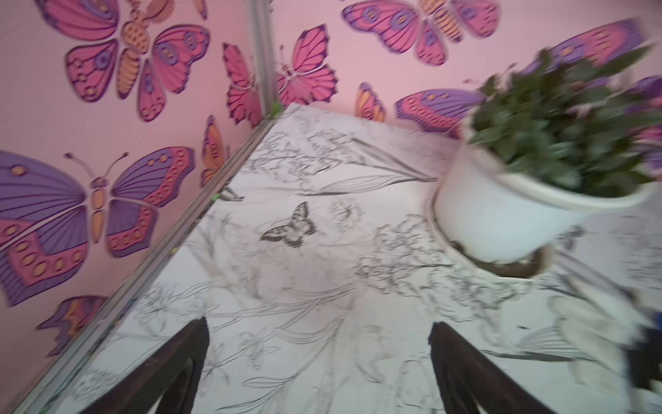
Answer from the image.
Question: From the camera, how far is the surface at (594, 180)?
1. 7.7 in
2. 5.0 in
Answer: 1

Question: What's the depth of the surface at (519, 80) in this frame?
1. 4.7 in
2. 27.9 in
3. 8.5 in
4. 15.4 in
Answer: 3

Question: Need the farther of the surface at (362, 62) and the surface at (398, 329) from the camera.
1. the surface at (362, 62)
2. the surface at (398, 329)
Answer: 1

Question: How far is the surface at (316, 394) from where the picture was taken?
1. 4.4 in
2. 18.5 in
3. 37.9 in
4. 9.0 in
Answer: 4

